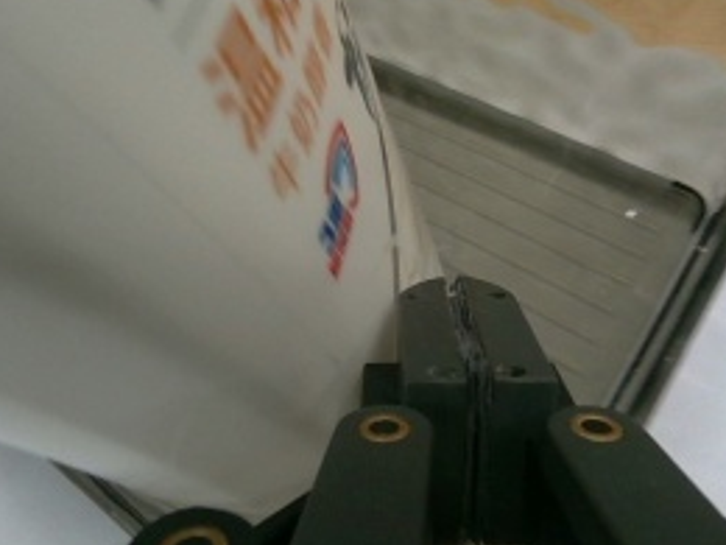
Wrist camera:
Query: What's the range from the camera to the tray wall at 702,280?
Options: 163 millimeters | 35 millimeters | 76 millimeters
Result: 163 millimeters
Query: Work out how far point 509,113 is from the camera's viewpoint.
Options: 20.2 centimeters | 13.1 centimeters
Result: 20.2 centimeters
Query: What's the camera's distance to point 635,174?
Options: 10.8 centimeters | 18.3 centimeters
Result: 18.3 centimeters
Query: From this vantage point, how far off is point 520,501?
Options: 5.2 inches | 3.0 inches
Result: 3.0 inches
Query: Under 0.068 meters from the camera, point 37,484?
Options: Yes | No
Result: No
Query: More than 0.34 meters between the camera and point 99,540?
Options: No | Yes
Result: No
